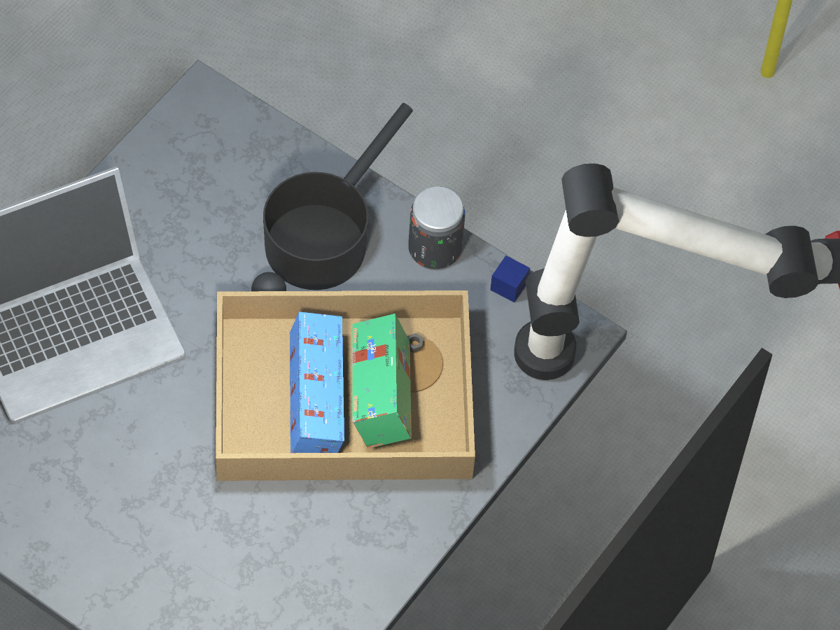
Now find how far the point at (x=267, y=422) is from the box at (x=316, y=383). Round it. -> 0.1 meters
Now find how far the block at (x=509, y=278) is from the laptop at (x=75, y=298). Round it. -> 0.7 meters
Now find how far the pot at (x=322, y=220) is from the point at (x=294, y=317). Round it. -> 0.2 meters
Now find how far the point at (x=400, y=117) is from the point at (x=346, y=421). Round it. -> 0.5 meters
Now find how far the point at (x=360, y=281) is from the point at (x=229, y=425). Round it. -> 0.3 meters
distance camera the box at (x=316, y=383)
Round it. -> 4.6 meters
